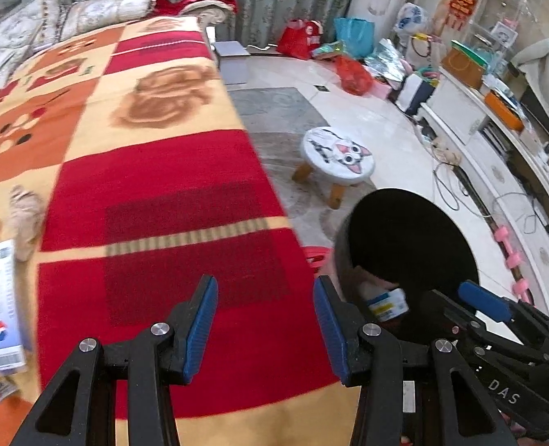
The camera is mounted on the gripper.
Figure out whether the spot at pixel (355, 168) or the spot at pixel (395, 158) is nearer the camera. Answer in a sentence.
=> Between the spot at pixel (395, 158) and the spot at pixel (355, 168), the one more in the foreground is the spot at pixel (355, 168).
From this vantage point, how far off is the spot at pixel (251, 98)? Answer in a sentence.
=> Looking through the camera, the spot at pixel (251, 98) is about 1209 mm away.
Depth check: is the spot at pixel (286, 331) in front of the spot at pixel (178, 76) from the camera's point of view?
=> yep
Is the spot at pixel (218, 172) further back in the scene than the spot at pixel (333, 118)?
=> nope
